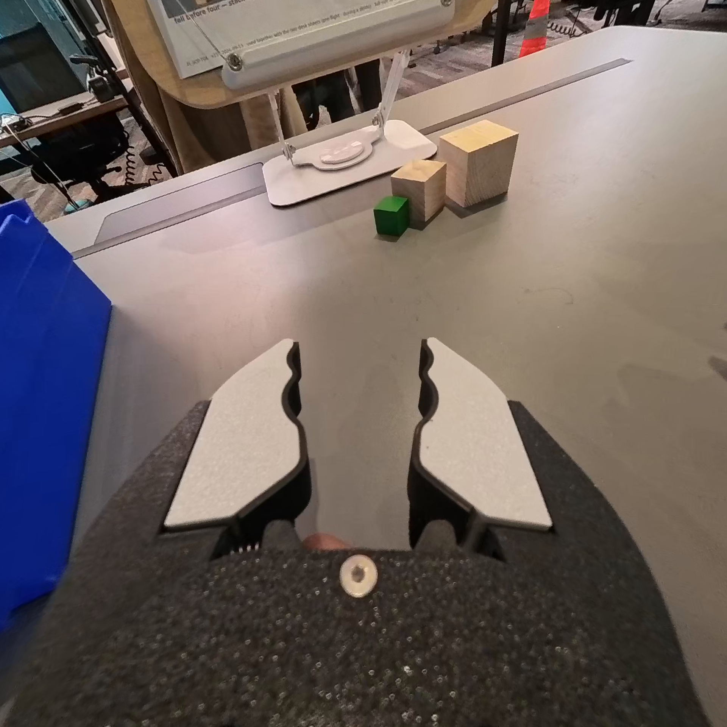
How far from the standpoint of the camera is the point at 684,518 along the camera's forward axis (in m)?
0.13

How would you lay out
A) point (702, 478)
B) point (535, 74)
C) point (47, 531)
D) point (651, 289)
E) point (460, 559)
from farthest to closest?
point (535, 74) → point (651, 289) → point (47, 531) → point (702, 478) → point (460, 559)

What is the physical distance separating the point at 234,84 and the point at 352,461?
1.091ft

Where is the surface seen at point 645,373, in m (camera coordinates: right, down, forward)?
(0.162, 0.006, 0.175)

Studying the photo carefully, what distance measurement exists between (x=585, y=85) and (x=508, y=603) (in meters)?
0.64

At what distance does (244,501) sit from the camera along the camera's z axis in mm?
64

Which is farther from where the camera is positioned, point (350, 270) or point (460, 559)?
point (350, 270)

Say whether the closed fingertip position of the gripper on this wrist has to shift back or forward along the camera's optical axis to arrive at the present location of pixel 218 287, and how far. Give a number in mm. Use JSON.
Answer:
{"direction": "forward", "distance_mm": 162}

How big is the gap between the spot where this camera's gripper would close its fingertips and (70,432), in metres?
0.21

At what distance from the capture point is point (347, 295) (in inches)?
10.32

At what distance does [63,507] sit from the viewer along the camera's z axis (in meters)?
0.18

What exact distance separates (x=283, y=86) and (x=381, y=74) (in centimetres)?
240.9

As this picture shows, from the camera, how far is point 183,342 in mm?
266

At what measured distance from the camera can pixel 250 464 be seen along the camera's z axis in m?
0.07

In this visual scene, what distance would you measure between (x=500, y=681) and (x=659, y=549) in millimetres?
146

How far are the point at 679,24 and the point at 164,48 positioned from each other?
4.37 meters

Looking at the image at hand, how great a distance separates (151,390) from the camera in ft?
0.79

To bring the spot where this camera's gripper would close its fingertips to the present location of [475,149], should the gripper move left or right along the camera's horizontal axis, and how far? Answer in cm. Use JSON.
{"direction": "right", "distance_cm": 9.9}

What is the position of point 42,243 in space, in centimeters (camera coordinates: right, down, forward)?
(-26.2, -9.8, 24.9)

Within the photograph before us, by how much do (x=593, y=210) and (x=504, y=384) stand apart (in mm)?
202

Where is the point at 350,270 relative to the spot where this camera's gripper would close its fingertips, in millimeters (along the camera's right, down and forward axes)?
(-11, -76, 138)

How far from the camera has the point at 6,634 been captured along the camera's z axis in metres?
0.16

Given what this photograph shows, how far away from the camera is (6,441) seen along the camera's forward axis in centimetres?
16.1

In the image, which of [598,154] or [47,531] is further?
[598,154]

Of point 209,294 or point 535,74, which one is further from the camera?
point 535,74

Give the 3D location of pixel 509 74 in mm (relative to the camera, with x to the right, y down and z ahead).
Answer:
(244, -481, 508)

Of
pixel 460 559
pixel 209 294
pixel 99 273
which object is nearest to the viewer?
pixel 460 559
